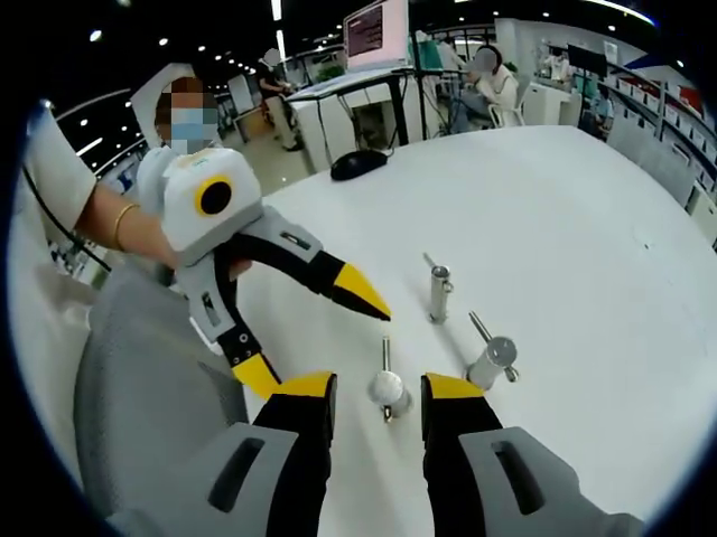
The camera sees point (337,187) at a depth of 38.9 cm.
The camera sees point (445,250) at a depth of 25.3 cm.
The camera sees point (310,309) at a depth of 23.5 cm.
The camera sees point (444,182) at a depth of 34.3 cm.
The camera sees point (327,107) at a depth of 150.2 cm.
